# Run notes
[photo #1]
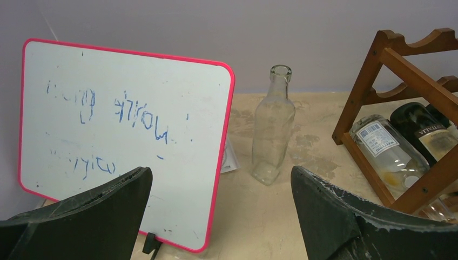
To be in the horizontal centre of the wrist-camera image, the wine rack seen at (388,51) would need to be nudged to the left.
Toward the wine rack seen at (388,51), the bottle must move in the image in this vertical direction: up.
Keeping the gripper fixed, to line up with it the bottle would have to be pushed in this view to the left.
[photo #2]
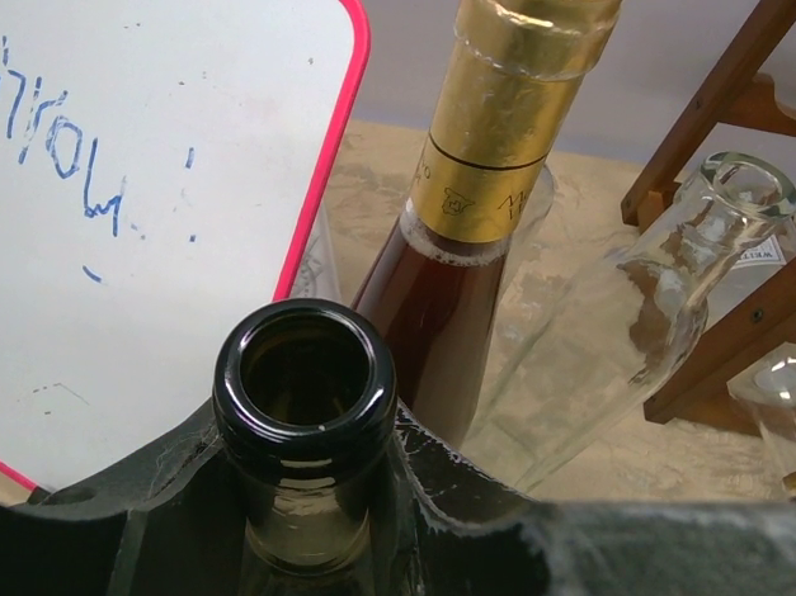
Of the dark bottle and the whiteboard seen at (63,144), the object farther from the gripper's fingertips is the whiteboard.
